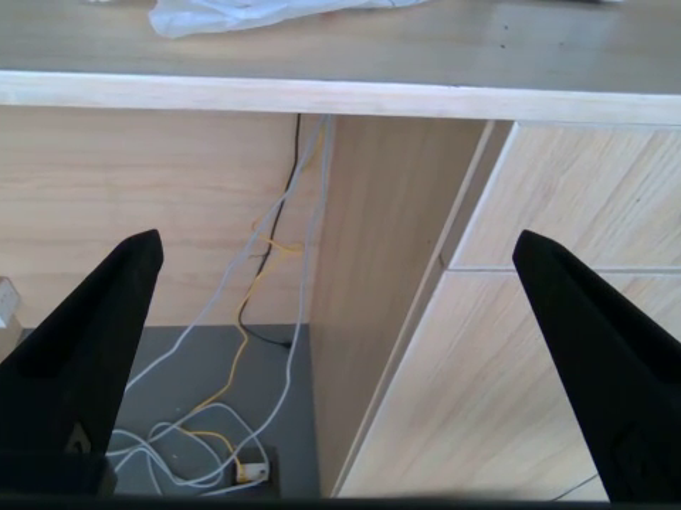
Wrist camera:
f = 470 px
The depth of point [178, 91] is 9.4 inches.
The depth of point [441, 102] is 10.3 inches.
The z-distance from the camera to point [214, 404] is 41.4 inches.
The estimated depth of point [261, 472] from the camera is 38.5 inches.
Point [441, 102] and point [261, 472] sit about 36.6 inches from each other.
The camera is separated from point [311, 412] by 42.1 inches.
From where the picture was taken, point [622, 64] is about 11.3 inches away.
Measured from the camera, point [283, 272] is 41.6 inches away.
